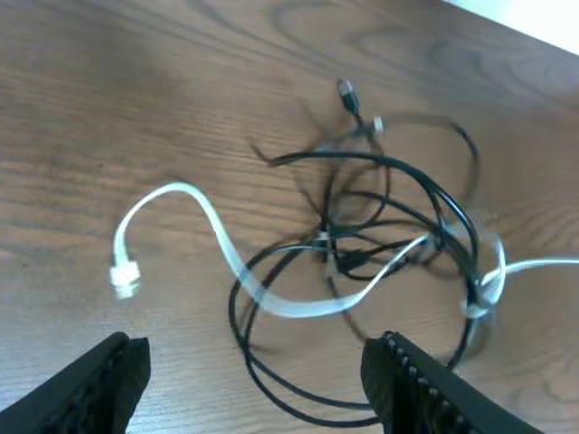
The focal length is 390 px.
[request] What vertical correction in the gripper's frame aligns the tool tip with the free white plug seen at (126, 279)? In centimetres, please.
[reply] 10.6 centimetres down
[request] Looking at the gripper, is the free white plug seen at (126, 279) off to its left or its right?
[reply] Left
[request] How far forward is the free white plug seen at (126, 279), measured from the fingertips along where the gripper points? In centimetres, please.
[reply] Roughly 18.3 centimetres
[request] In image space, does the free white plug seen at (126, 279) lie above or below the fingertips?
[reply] Above
